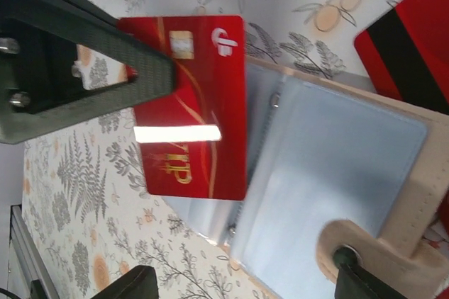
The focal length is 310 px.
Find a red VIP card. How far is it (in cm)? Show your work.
Location: (193, 169)
Edge pixels: (134, 110), (245, 107)
Apparent size = √((245 - 134)² + (110 - 107)²) = 111 px
True size ≈ 5.2 cm
Distance from the camera = focal length × true size / apparent size = 310 × 5.2 / 111 = 14.5 cm
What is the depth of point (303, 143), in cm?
12.7
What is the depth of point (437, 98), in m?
0.098
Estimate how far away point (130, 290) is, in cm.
7.5
